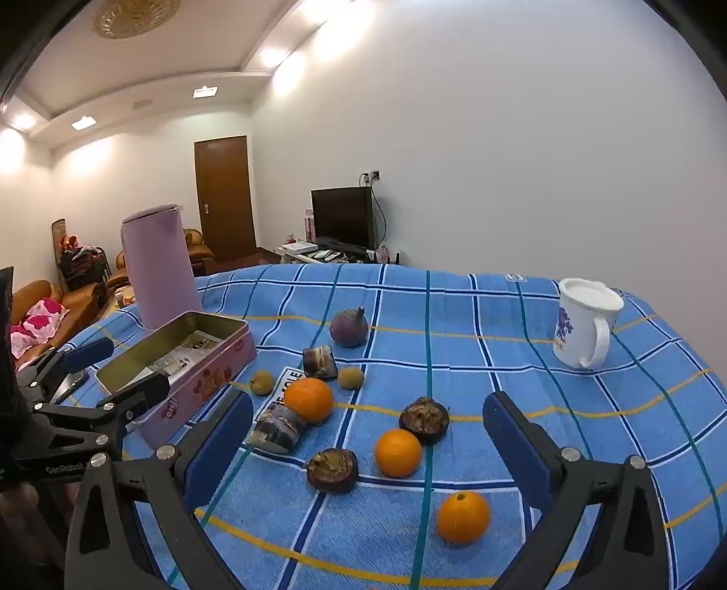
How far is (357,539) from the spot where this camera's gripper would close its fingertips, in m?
0.116

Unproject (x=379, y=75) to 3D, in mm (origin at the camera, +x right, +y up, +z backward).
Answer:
(88, 1654, -1424)

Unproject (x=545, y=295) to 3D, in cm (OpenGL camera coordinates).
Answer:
(28.9, 2.8, -38.4)

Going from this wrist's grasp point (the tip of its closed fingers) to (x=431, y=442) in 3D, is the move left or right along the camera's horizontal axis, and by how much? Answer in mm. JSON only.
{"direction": "right", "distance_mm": 55}

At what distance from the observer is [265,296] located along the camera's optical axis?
47.1 cm

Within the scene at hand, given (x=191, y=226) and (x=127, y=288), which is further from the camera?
(x=191, y=226)

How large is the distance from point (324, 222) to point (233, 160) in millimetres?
2763

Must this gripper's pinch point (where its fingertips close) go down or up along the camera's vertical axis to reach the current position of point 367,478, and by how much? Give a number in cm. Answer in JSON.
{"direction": "down", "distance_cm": 9.3}

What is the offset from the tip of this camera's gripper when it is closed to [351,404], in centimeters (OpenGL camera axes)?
(-1.7, -5.5, -13.8)

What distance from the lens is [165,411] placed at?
211 mm

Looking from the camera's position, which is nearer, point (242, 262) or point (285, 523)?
point (285, 523)

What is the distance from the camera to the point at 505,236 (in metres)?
1.231

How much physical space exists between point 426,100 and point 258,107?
3274 millimetres

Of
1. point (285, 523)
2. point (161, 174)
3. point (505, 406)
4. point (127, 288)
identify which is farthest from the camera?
point (161, 174)

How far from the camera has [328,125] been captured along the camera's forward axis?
2024 mm

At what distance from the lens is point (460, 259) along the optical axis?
149.1cm

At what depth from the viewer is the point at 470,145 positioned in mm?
1186

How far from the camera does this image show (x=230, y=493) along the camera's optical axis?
0.550ft

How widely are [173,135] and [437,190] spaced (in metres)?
4.114

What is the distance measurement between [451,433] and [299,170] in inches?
117.55

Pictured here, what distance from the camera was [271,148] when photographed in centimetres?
303.6

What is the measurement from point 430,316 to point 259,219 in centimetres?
425.6

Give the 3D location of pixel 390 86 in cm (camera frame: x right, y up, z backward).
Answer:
(15.6, 149.9, -140.2)

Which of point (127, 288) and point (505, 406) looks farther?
point (127, 288)

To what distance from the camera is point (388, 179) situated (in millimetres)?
1728

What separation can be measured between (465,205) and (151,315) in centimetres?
144.6

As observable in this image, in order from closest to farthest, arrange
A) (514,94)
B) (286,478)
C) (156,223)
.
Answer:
(286,478) < (156,223) < (514,94)
